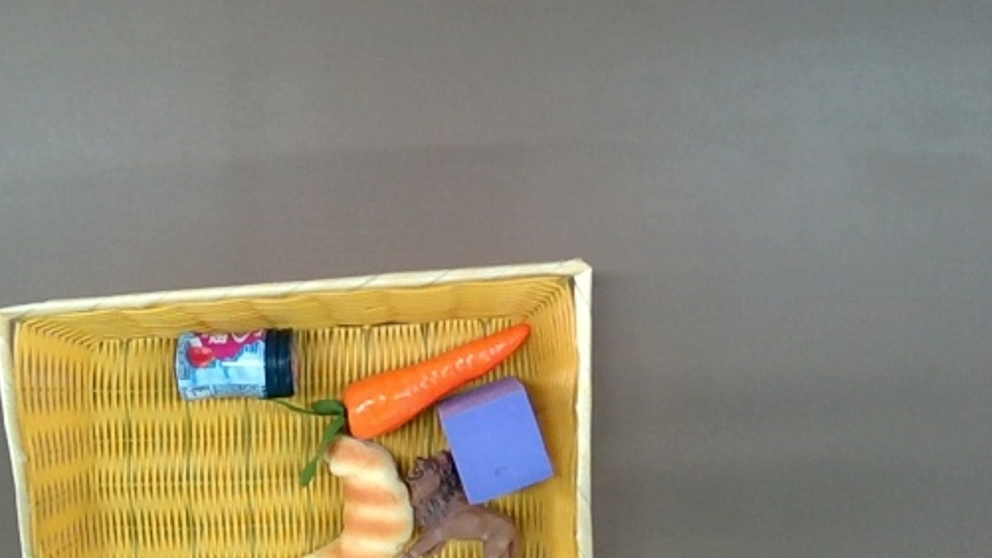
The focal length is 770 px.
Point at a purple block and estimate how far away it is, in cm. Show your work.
Position in the image: (488, 422)
Endpoints: (478, 389), (512, 490)
Span in the image = √((512 - 478)² + (490 - 389)²) = 107 px
Real span ≈ 7.0 cm
Depth = focal length · real span / span in the image = 770 · 7.0 / 107 = 50.4 cm
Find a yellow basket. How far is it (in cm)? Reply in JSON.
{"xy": [161, 487], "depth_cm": 57.1}
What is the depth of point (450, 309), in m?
0.534
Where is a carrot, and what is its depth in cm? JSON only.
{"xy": [381, 402], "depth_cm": 52.7}
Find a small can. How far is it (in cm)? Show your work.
Position in the image: (214, 365)
Endpoints: (175, 365), (291, 362)
Span in the image = √((291 - 175)² + (365 - 362)²) = 116 px
Real span ≈ 7.9 cm
Depth = focal length · real span / span in the image = 770 · 7.9 / 116 = 52.4 cm
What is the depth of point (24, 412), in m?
0.512
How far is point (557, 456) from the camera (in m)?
0.532
